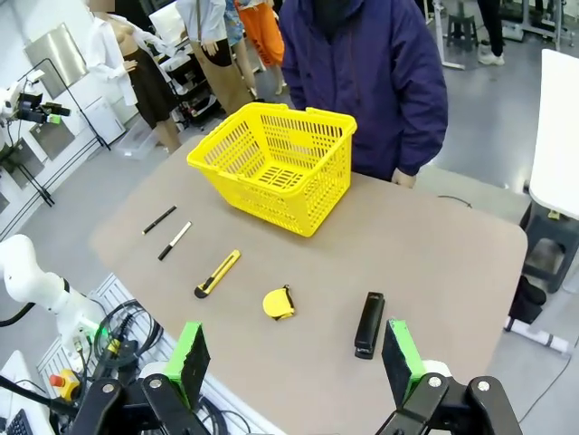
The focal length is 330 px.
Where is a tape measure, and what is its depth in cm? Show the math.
Position in the image: (280, 303)
Edges: (263, 308), (291, 300)
Apparent span = √((291 - 263)² + (308 - 300)²) = 29 px
Actual span ≈ 5.8 cm
Depth = focal length · actual span / apparent span = 330 · 5.8 / 29 = 66.0 cm
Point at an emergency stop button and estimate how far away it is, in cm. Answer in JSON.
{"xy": [62, 381], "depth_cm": 73.5}
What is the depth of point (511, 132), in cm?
203.4
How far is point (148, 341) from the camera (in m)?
0.822
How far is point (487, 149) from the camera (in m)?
2.001
